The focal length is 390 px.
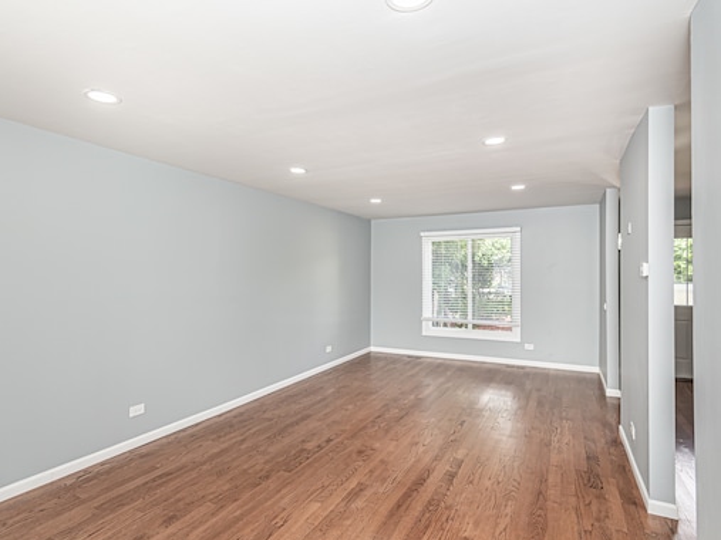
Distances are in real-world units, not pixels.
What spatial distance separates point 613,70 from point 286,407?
13.2ft

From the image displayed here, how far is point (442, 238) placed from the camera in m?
6.65

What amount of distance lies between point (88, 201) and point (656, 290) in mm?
3977

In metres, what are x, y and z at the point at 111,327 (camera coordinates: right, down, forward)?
(-1.99, 0.46, 3.17)

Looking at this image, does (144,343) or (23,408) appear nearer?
(23,408)

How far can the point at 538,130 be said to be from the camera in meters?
2.70

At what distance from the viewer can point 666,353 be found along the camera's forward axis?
232 cm

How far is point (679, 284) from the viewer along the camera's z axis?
5.46 m

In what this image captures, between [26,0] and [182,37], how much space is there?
52 cm

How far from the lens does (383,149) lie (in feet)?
10.4

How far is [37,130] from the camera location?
2749 millimetres

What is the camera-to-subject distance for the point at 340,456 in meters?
3.13

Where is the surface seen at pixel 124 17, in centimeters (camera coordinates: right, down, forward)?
(-92, -98, 154)

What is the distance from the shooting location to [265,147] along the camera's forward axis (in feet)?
10.2

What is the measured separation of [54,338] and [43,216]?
87 cm

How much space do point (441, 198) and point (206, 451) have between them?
3.87 m

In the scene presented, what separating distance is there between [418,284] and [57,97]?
5.49 meters

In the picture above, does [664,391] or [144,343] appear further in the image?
[144,343]

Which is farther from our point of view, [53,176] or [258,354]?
[258,354]

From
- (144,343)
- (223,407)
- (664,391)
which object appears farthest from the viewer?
(223,407)

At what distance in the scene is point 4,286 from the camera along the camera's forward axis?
8.46 feet

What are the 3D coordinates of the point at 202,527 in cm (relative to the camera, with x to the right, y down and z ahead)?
(-90, 148, 226)

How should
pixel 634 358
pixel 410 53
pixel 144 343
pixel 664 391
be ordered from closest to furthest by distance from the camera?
1. pixel 410 53
2. pixel 664 391
3. pixel 634 358
4. pixel 144 343
